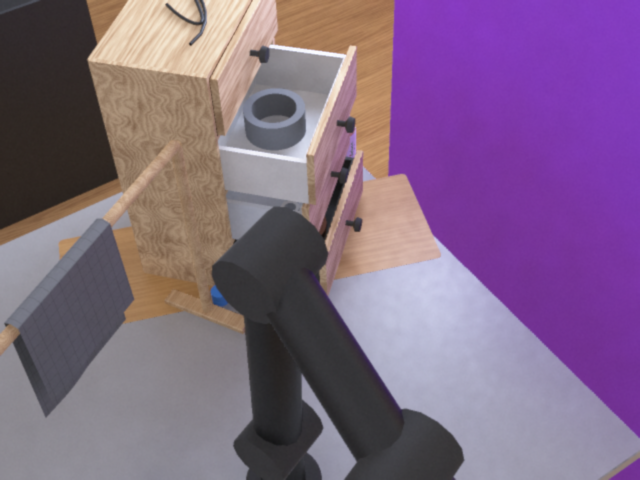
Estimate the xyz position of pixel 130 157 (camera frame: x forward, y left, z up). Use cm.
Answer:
(146.2, 30.1, 13.1)

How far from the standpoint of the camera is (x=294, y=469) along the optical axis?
4.229 ft

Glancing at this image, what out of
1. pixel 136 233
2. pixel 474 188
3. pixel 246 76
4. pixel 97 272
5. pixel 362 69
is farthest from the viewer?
pixel 362 69

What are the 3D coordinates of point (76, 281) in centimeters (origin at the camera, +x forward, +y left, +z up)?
(117.9, 31.2, -5.3)

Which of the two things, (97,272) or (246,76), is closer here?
(97,272)

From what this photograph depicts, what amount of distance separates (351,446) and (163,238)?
774mm

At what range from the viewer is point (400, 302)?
162.2 centimetres

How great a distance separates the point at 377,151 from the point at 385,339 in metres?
1.549

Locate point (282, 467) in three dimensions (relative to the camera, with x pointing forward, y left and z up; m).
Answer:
(1.221, 0.050, -0.302)

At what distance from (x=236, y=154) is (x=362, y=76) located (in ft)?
6.484

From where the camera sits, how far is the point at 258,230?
3.167ft

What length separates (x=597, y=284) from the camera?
5.772 feet

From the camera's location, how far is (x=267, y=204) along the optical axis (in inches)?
63.56

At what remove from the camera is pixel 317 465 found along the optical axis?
1.378m

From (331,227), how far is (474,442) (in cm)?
43.2

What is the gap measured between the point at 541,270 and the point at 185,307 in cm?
75.5

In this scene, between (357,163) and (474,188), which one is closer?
(357,163)

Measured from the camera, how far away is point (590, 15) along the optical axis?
146.4 cm

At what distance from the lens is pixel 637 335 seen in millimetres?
1721

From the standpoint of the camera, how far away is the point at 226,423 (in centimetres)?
146.8

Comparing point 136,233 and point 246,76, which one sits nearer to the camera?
point 246,76

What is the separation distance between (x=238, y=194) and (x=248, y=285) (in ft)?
2.315

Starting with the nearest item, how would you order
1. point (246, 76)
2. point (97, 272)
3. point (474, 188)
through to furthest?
1. point (97, 272)
2. point (246, 76)
3. point (474, 188)
